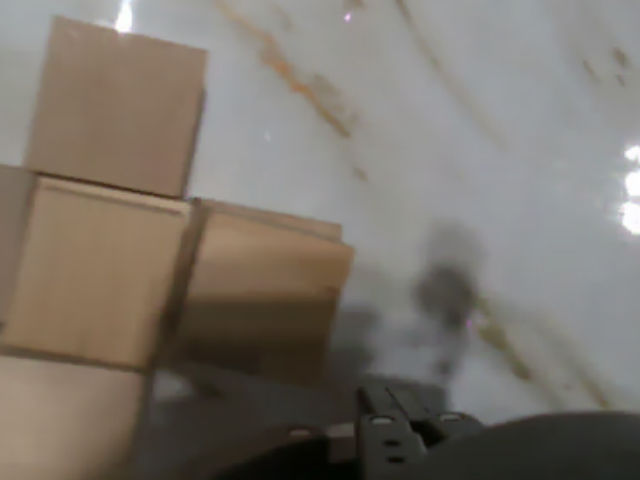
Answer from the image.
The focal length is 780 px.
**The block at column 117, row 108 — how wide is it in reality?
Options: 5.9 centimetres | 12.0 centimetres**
5.9 centimetres

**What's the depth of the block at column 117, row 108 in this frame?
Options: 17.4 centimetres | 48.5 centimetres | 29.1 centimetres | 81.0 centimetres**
29.1 centimetres

